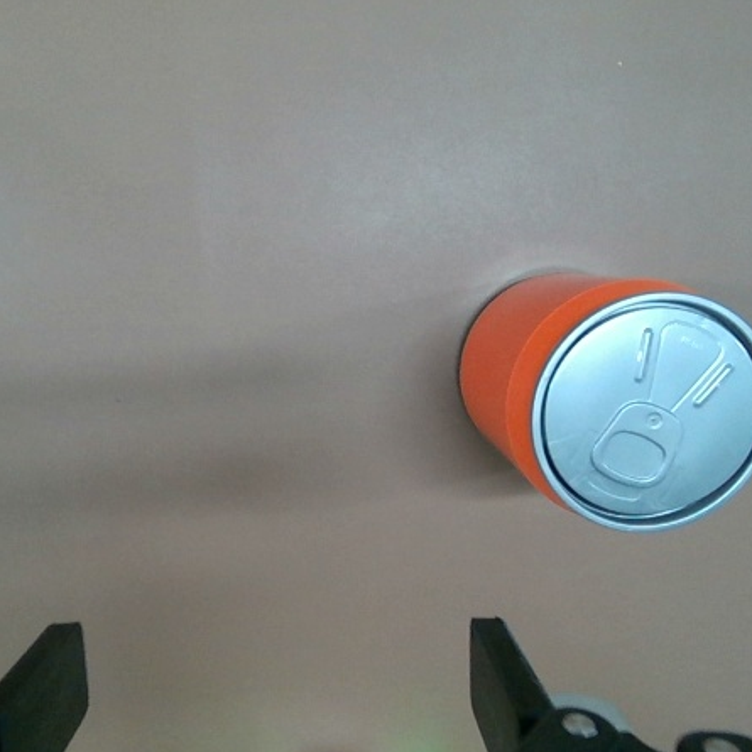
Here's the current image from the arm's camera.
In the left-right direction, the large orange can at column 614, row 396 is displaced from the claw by 0.211 metres to the right.
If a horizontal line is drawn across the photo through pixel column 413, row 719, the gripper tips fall above it.
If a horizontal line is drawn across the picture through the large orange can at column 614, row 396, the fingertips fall below it.
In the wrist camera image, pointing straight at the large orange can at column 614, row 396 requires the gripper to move up.
